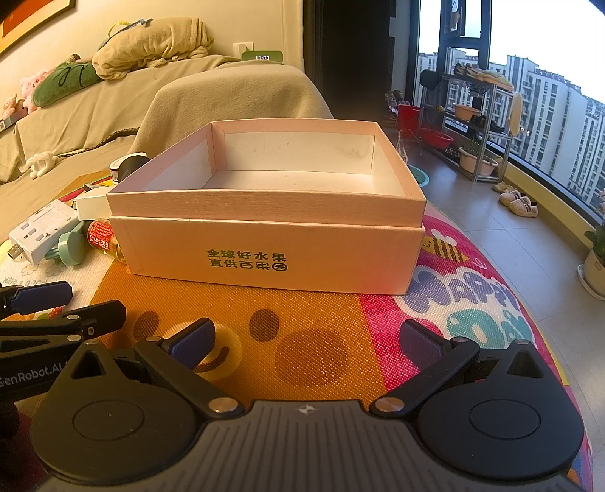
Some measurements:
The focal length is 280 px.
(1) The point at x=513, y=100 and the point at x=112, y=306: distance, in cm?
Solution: ~226.4 centimetres
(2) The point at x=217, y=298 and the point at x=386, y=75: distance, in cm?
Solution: ~105.0 centimetres
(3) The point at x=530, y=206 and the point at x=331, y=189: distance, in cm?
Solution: ~180.5 centimetres
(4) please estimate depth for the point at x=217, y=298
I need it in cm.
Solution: The camera is 17.4 centimetres from the point at x=217, y=298.
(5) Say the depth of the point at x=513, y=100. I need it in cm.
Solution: It's roughly 135.1 centimetres from the lens.
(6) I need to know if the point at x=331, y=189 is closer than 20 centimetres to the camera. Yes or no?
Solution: No
